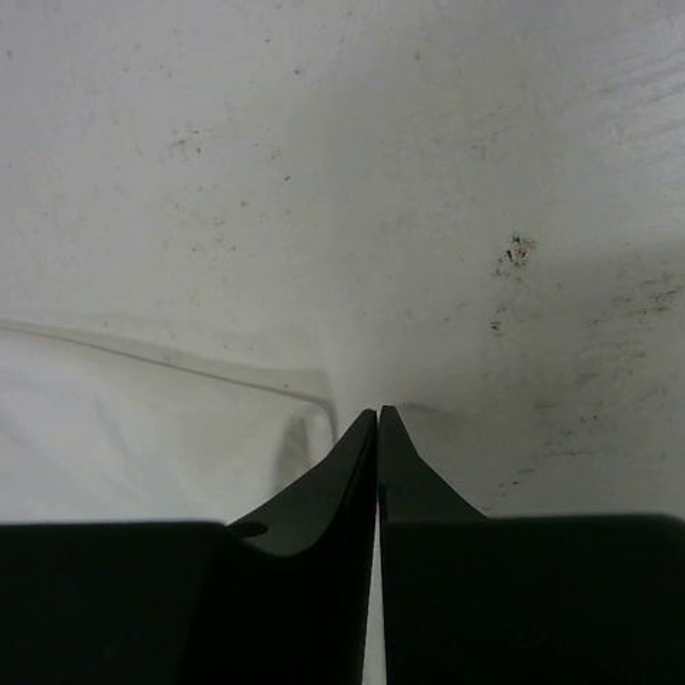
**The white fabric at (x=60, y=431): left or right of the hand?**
left

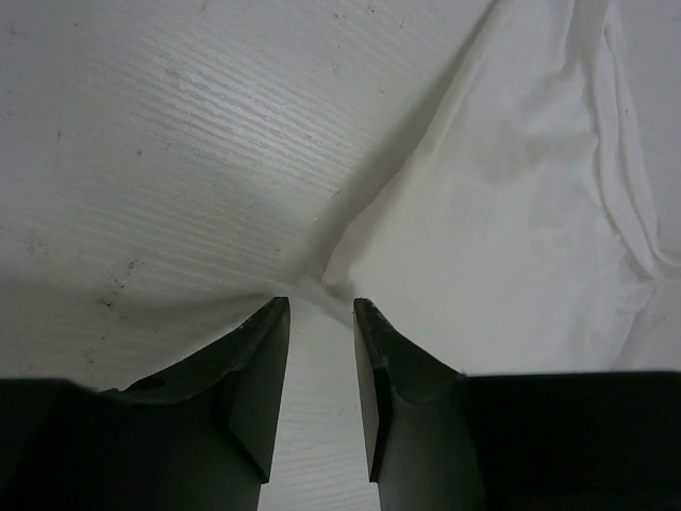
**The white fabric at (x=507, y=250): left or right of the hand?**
right

